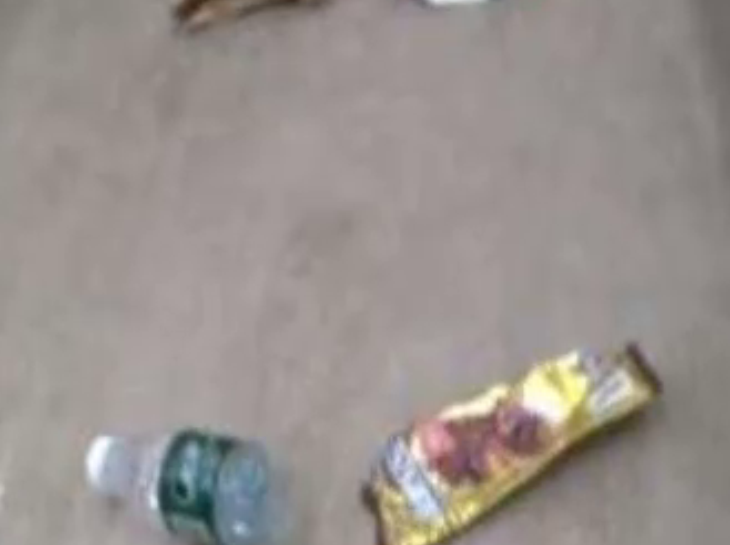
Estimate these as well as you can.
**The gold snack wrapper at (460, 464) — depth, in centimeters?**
74 centimeters

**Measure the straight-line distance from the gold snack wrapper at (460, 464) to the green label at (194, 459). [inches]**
7 inches

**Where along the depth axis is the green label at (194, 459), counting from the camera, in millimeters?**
730 millimeters

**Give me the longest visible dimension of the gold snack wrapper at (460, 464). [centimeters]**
20 centimeters

